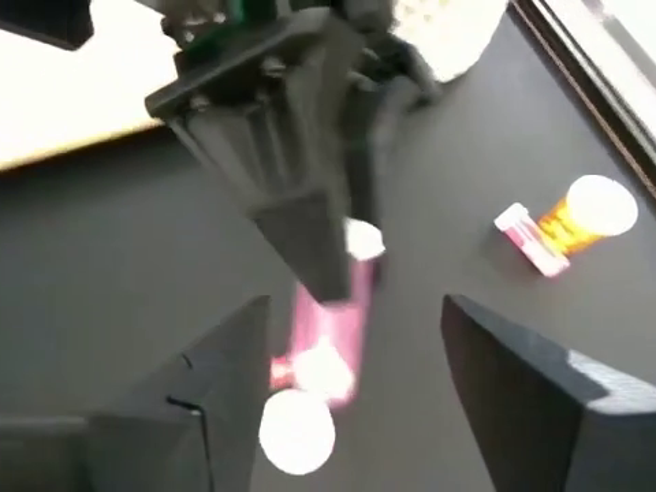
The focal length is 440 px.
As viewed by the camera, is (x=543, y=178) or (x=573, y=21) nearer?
(x=543, y=178)

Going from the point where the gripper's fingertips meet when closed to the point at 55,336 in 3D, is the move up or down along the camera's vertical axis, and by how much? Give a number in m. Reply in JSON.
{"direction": "down", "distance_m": 0.055}

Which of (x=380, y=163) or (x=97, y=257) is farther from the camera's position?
(x=97, y=257)

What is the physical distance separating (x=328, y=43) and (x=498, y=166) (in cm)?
34.5

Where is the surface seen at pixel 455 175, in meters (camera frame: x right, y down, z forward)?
(0.119, -0.065, 0.414)

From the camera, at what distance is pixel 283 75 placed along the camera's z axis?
11.7cm

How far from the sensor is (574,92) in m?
0.450

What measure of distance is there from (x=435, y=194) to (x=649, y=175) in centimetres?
20.6

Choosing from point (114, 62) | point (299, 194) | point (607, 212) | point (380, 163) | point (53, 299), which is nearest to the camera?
point (299, 194)

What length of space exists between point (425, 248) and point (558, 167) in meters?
0.157

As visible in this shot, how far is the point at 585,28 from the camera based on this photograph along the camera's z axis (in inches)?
18.16

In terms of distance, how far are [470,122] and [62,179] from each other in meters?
0.388

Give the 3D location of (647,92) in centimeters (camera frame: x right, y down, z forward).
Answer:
(31.9, -15.4, 44.0)

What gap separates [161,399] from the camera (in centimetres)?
6.0

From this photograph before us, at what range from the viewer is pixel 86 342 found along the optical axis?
1.159 ft

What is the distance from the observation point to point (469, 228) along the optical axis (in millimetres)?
396

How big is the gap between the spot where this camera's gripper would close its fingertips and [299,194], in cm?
4.1

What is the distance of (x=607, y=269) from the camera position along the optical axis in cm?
38.7

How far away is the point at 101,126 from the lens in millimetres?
367

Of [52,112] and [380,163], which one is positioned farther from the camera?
[52,112]

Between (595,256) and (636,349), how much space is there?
83 mm

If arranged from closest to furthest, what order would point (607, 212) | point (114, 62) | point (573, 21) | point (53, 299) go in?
point (607, 212) < point (53, 299) < point (114, 62) < point (573, 21)

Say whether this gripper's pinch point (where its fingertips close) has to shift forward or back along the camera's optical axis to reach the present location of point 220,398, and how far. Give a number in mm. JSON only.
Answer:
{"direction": "back", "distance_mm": 43}

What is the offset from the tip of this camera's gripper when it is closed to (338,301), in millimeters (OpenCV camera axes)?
(-7, -1, 27)

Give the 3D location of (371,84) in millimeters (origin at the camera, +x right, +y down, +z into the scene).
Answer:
(16, -60, 163)

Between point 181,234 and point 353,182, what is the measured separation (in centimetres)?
26.4

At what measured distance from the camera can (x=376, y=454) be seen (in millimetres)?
331
